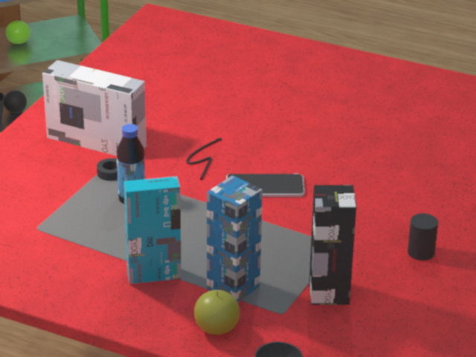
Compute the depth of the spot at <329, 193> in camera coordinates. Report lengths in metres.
It's roughly 2.45 metres from the lens.
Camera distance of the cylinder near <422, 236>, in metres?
2.62 metres.
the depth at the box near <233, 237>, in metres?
I'd say 2.46 metres.
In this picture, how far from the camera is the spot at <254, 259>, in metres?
About 2.53 metres.
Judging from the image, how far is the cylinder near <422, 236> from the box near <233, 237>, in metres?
roughly 0.38 metres
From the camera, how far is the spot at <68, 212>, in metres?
Depth: 2.77 metres.
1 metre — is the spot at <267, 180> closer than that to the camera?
nope
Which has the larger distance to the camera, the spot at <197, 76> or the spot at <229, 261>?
the spot at <197, 76>
